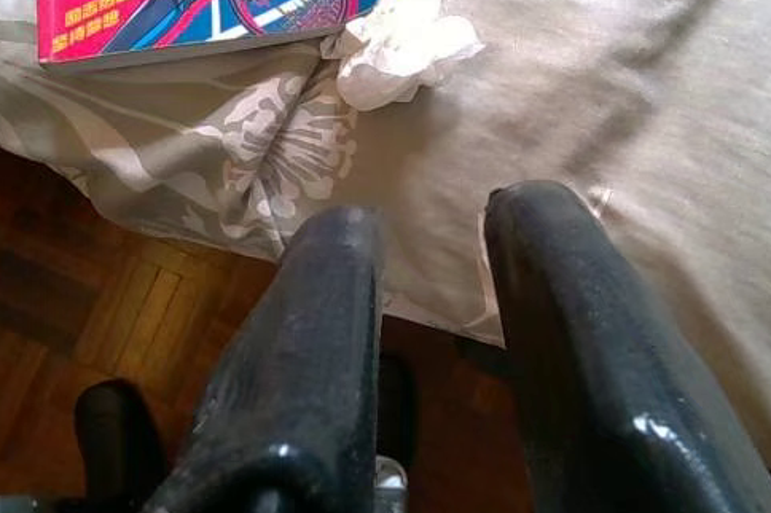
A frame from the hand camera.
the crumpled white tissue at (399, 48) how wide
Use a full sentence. The width across the crumpled white tissue at (399, 48) works out to 29 mm.
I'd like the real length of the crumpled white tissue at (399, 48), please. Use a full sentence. The physical length of the crumpled white tissue at (399, 48) comes to roughly 44 mm.
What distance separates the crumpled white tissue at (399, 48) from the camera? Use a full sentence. The crumpled white tissue at (399, 48) sits 199 mm from the camera.
